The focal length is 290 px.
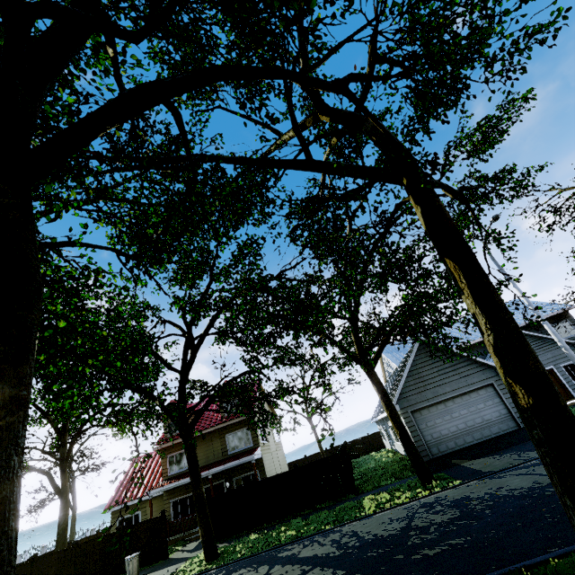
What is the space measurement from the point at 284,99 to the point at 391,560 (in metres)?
12.3

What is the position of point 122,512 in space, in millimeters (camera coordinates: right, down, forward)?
(-12893, 17601, 22484)

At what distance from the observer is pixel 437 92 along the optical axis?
581 cm

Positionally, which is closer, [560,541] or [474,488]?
[560,541]

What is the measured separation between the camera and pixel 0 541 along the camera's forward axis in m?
1.44

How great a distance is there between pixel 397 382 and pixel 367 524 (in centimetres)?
976

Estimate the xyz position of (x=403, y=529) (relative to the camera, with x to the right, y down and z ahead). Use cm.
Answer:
(357, 743, 882)

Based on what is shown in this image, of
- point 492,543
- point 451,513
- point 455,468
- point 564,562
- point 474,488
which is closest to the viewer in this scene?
point 564,562

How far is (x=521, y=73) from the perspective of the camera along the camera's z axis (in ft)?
19.8

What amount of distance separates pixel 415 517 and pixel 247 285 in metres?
10.2

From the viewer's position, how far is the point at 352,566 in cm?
758

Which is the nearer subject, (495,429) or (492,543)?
(492,543)

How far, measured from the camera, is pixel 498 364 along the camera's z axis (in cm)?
527

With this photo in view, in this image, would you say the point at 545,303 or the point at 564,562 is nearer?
the point at 564,562

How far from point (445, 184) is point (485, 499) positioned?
10.5 m

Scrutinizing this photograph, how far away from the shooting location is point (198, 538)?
18.1m

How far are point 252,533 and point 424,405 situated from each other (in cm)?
1122

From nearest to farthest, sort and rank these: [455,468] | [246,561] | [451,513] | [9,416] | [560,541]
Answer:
[9,416] < [560,541] < [451,513] < [246,561] < [455,468]

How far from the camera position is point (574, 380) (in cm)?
1998

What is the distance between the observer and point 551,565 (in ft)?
16.5

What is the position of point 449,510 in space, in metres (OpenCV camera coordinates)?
(5.10, 7.03, 9.05)

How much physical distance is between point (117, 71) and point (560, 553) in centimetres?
1301

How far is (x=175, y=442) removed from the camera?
2273 centimetres
